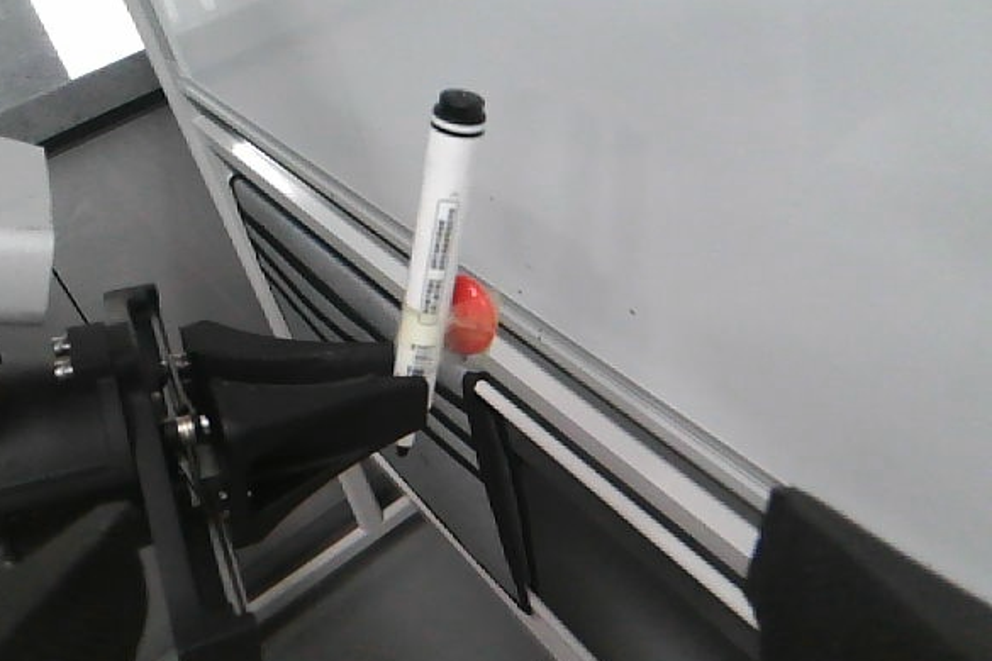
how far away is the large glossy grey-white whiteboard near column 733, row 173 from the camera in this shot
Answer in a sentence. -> The z-distance from the camera to the large glossy grey-white whiteboard is 24.9 cm.
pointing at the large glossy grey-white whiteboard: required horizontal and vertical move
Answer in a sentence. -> To line the gripper up with the large glossy grey-white whiteboard, it should move 8.4 cm right and 2.7 cm up.
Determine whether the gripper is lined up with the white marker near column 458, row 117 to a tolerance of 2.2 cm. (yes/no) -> no
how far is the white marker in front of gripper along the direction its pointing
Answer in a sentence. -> Ignoring sideways offset, the white marker is ahead of the fingertips along the tool axis by 12.6 cm.
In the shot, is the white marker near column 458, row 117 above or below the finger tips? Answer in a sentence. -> In the shot, the white marker near column 458, row 117 is above the finger tips.
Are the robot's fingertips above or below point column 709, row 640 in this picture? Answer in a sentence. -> The robot's fingertips appear above point column 709, row 640 in the picture.
